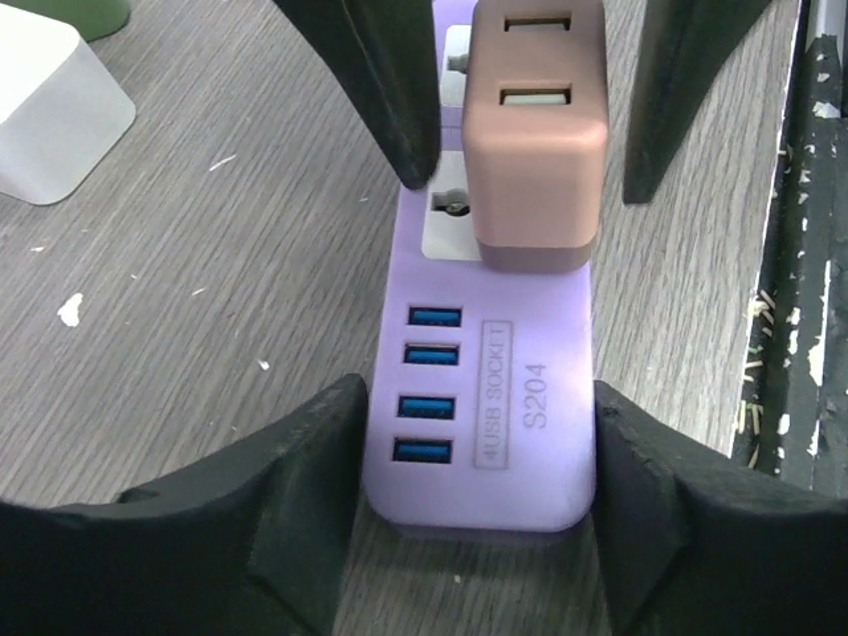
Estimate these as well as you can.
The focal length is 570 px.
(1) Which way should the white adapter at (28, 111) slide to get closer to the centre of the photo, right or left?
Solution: right
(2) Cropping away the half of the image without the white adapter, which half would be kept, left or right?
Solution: left
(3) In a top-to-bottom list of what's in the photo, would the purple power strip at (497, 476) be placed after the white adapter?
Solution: yes
